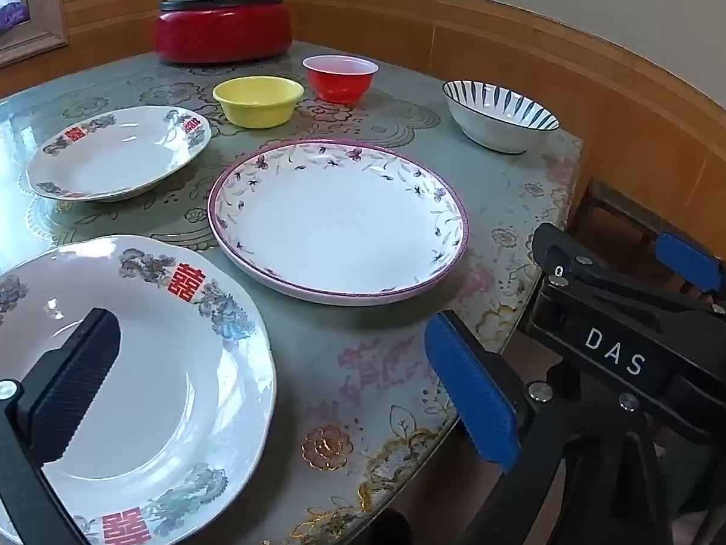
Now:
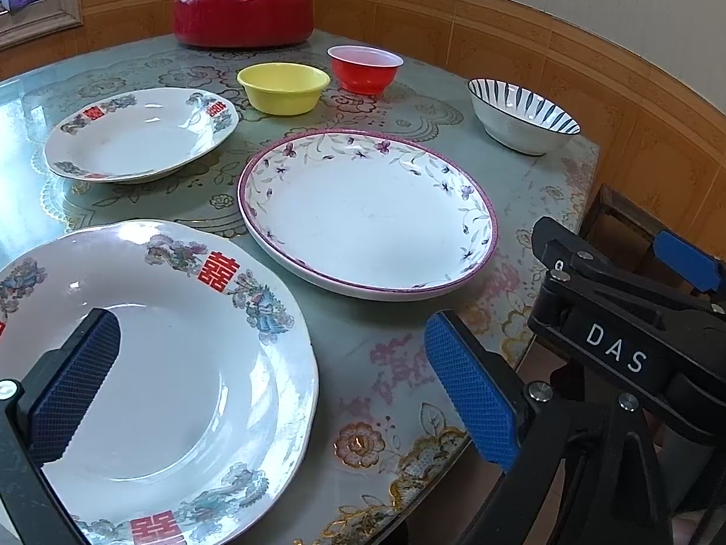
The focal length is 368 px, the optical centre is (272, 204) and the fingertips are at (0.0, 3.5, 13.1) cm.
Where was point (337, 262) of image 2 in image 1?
[304, 270]
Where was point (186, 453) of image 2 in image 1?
[155, 455]
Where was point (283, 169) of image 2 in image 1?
[255, 181]
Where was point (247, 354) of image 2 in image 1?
[212, 361]
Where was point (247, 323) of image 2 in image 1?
[212, 331]
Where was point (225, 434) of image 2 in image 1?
[191, 436]
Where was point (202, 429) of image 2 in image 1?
[170, 432]
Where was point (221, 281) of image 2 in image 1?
[188, 291]
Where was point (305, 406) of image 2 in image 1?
[265, 410]
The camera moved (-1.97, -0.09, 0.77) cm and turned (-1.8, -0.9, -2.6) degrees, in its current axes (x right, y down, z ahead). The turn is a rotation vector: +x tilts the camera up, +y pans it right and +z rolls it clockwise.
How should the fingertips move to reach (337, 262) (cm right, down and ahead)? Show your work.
Same point in image 1: (304, 270)
Lens distortion: small
Without the rotation = (304, 270) rotated by (1.8, 0.9, 2.6) degrees = (307, 260)
Shift in x = 307 - 337 = -30 px
Pixels from centre = 307 - 272 = 35 px
Depth = (focal length × move right - pixels from centre × move ahead) / shift = (368 × (-1.97) - 35 × 0.77) / (-30) = (-724.96 - 26.95) / (-30) = -751.91 / (-30) = 25.1 cm
Right of the camera ≈ 4.5 cm
Down from the camera ≈ 4.1 cm
From the fingertips = (right, down, depth) - fingertips = (4.5, 4.1, 25.1) - (0.0, 3.5, 13.1) = (4.5, 0.6, 12.0) cm
Would the fingertips close on that exact spot? no
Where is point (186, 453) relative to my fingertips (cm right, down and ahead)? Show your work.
Same point in image 1: (155, 455)
Lens distortion: too large to triangulate
Depth ≈ 14.3 cm
Right of the camera ≈ -4.1 cm
Down from the camera ≈ 11.9 cm
From the fingertips = (right, down, depth) - fingertips = (-4.1, 11.9, 14.3) - (0.0, 3.5, 13.1) = (-4.1, 8.4, 1.2) cm
Would the fingertips close on that exact spot? no
